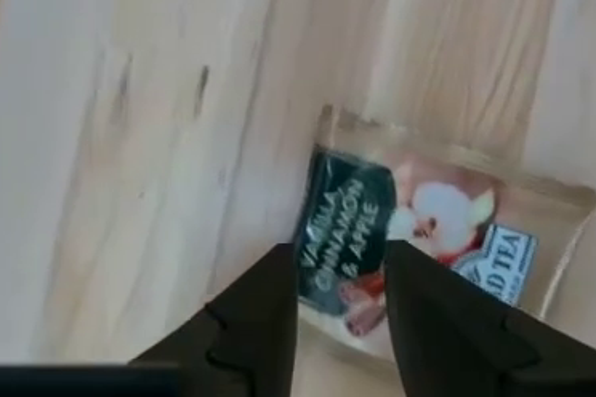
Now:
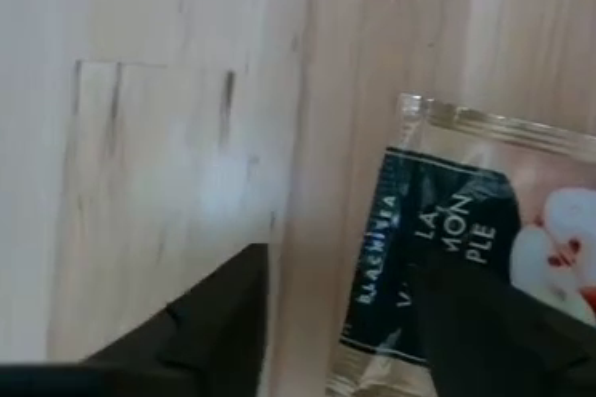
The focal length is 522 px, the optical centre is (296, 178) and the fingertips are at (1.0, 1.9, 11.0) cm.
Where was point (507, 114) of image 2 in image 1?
[397, 122]
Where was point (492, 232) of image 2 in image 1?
[376, 210]
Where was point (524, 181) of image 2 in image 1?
[402, 175]
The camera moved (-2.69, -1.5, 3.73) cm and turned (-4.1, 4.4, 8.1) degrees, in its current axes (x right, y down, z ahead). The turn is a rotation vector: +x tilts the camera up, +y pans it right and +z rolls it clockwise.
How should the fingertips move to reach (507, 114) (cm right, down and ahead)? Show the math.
Same point in image 1: (397, 122)
Lens distortion: small
Corrected for the turn = (397, 122) rotated by (4.1, -4.4, -8.1) degrees = (345, 74)
Disparity in x = 345 − 507 = -162 px
Pixels from centre = 345 − 296 = 49 px
Depth = (focal length × move right − pixels from centre × move ahead) ÷ disparity = (522 × (-2.69) − 49 × 3.73) ÷ (-162) = (-1404.18 − 182.77) ÷ (-162) = -1586.95 ÷ (-162) = 9.8 cm
Right of the camera = (x − centre x) × depth ÷ focal length = (507 − 296) × 9.8 ÷ 522 = 4.0 cm
Down from the camera = (y − centre y) × depth ÷ focal length = (114 − 178) × 9.8 ÷ 522 = -1.2 cm
From the fingertips = (right, down, depth) − fingertips = (4.0, -1.2, 9.8) − (1.0, 1.9, 11.0) = (3.0, -3.1, -1.2) cm
If I closed now, would that point be between the fingertips? no
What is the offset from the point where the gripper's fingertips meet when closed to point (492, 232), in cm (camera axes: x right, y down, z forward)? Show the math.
Same point in image 1: (376, 210)
Lens distortion: small
Corrected for the turn = (376, 210) rotated by (4.1, -4.4, -8.1) degrees = (336, 164)
Disparity in x = 336 − 492 = -156 px
Pixels from centre = 336 − 296 = 40 px
Depth = (focal length × move right − pixels from centre × move ahead) ÷ disparity = (522 × (-2.69) − 40 × 3.73) ÷ (-156) = (-1404.18 − 149.2) ÷ (-156) = -1553.38 ÷ (-156) = 10.0 cm
Right of the camera = (x − centre x) × depth ÷ focal length = (492 − 296) × 10.0 ÷ 522 = 3.8 cm
Down from the camera = (y − centre y) × depth ÷ focal length = (232 − 178) × 10.0 ÷ 522 = 1.0 cm
From the fingertips = (right, down, depth) − fingertips = (3.8, 1.0, 10.0) − (1.0, 1.9, 11.0) = (2.8, -0.9, -1.0) cm
If I closed now, would that point be between the fingertips? maybe
